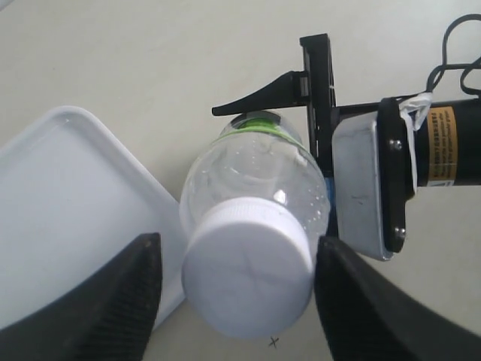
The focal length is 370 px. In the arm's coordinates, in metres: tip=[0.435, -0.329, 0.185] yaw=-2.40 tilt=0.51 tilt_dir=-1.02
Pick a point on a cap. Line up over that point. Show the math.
Cap: at (249, 274)
Spot straight below the gripper: (244, 262)
Gap right in the image ~ -0.001 m
Gap up in the image ~ -0.001 m
Image right, in the arm's axes = (cos(yaw), sin(yaw)) = (cos(-2.40), sin(-2.40)) = (-0.737, -0.675)
Image up, in the arm's axes = (-sin(yaw), cos(yaw)) = (0.675, -0.737)
Move = gap right * image right + gap up * image up = -0.001 * (-0.737, -0.675) + (-0.001) * (0.675, -0.737) = (0.000, 0.001) m
Target = tip + move = (0.435, -0.329) + (0.000, 0.001) = (0.435, -0.328) m
Length of the move = sqrt(0.000**2 + 0.001**2) = 0.001 m
Lined up before moving (within 0.02 m)? 0.001 < 0.02, so yes
